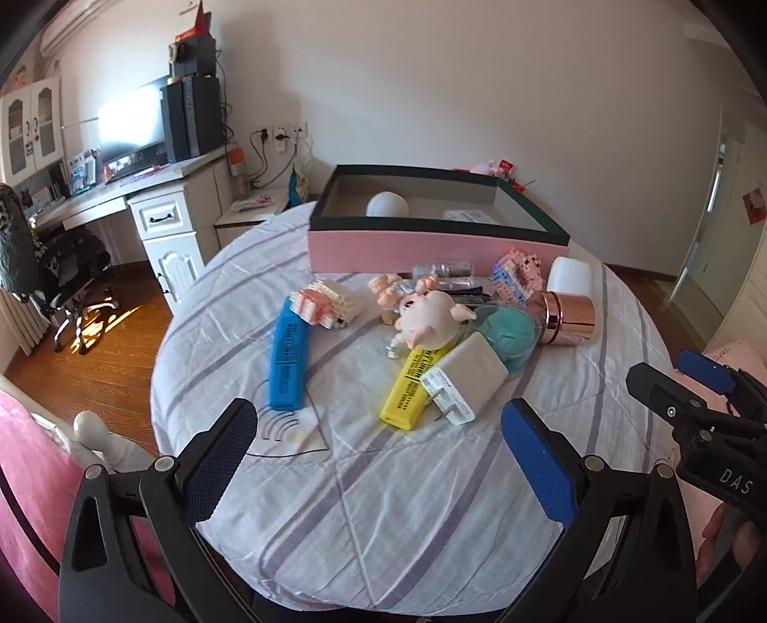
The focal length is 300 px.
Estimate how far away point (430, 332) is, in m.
0.171
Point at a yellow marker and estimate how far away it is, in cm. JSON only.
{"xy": [406, 401], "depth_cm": 17.1}
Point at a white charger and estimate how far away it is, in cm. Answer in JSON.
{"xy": [461, 381], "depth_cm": 16.3}
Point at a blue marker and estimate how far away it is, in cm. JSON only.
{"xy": [291, 331], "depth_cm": 20.9}
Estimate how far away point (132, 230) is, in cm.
140.8
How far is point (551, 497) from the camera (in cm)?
6.2
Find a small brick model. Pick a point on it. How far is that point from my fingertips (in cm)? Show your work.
Where the fingertips would meet: pixel (375, 392), depth: about 13.1 cm
Small brick model: pixel (329, 304), depth: about 21.6 cm
Forward = object depth - fingertip depth = 21.6 - 13.1 = 8.5 cm
Right of the fingertips: about -3.5 cm
Down from the fingertips: about -4.3 cm
Distance = sqrt(forward^2 + right^2 + down^2) = sqrt(8.5^2 + (-3.5)^2 + (-4.3)^2) = 10.1 cm
